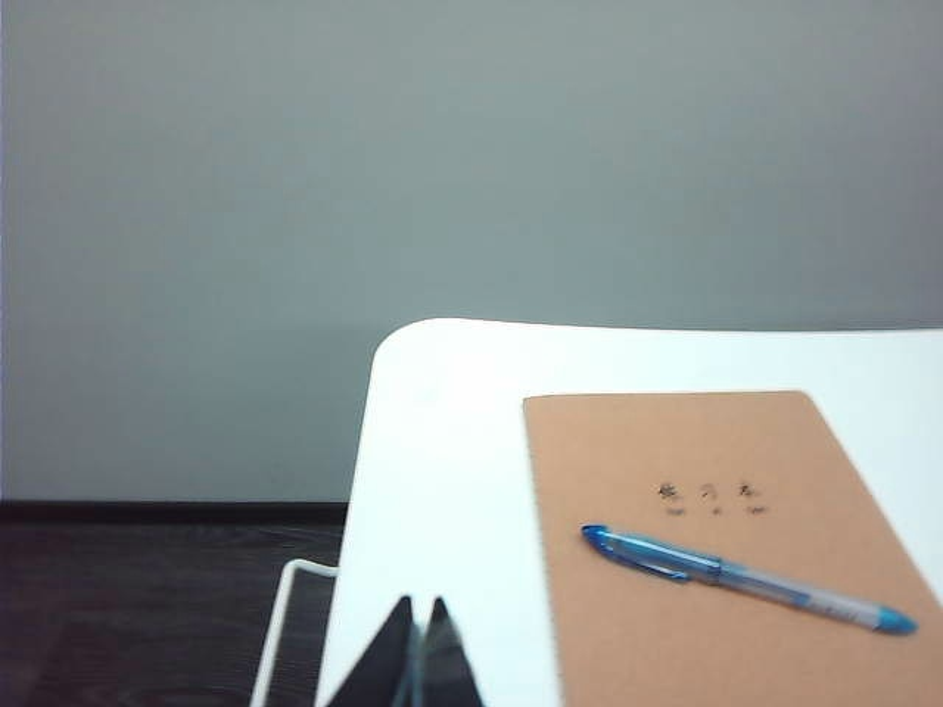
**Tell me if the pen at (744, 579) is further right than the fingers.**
Yes.

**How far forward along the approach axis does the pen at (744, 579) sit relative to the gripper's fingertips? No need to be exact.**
About 16 centimeters.

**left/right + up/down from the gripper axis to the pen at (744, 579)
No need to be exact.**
Right: 13 centimeters / down: 17 centimeters.

